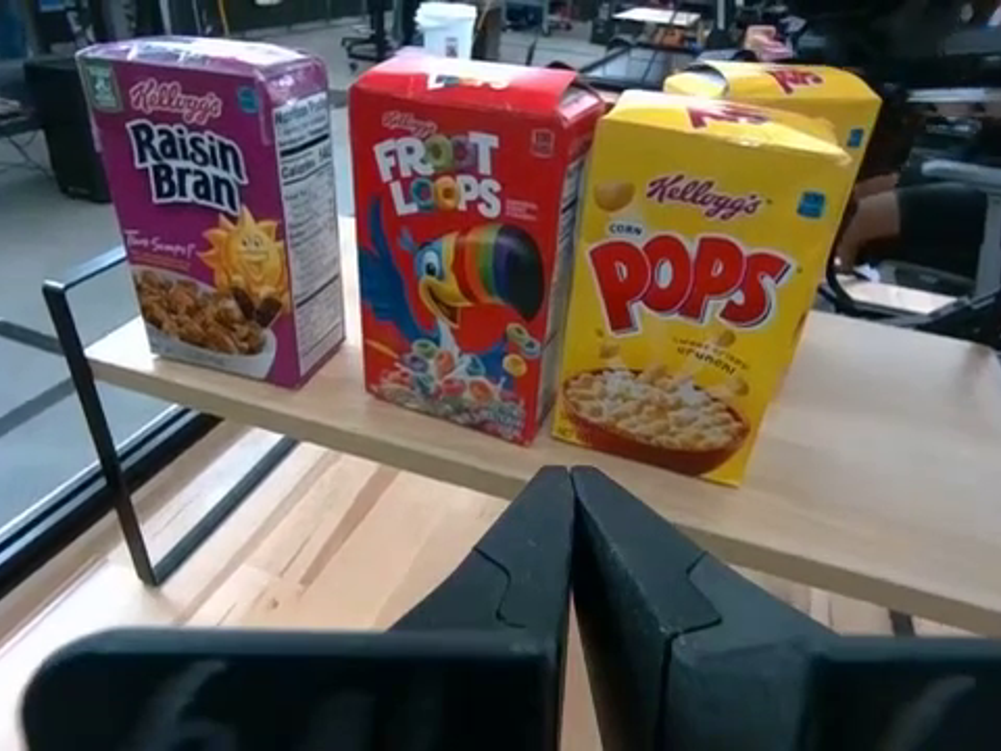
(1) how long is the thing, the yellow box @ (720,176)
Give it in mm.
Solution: about 123 millimetres
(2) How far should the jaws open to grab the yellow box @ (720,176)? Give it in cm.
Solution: about 7.2 centimetres
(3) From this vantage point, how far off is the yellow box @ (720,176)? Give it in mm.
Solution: about 195 millimetres
